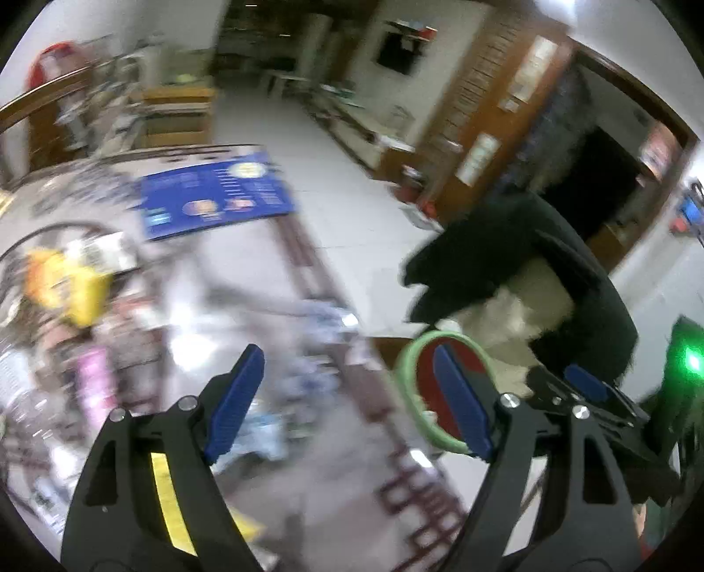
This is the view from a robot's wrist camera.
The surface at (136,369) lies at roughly 20.0 cm from the camera.
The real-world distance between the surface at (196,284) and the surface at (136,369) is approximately 13.1 cm.
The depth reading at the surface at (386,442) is 25.4 cm.
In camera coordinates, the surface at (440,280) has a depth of 68.1 cm.
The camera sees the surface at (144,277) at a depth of 26.7 cm.
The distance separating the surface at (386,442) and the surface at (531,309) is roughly 49.5 cm.
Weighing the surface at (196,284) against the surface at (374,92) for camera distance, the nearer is the surface at (196,284).
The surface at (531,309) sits 53.8 cm from the camera.
